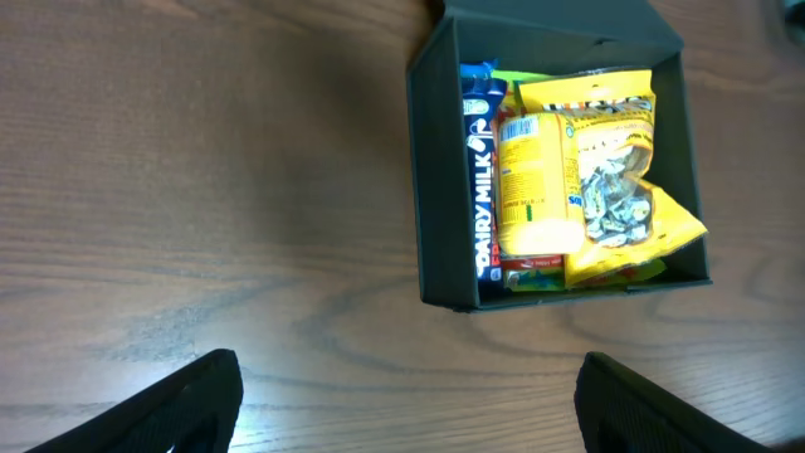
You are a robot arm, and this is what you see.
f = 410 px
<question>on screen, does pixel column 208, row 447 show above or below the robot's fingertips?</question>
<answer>Below</answer>
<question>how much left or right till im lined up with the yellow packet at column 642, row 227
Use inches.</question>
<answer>6.9 inches right</answer>
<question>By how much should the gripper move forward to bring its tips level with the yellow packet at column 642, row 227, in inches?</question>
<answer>7.9 inches</answer>
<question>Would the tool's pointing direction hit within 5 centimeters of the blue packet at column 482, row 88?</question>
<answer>No</answer>
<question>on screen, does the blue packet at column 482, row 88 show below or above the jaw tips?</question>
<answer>Above</answer>
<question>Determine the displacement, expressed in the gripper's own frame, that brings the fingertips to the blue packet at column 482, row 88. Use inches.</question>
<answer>2.0 inches right, 1.4 inches up and 8.4 inches forward</answer>
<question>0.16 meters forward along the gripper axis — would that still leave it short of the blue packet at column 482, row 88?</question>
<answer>Yes</answer>
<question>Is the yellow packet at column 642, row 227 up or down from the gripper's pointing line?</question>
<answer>Down</answer>
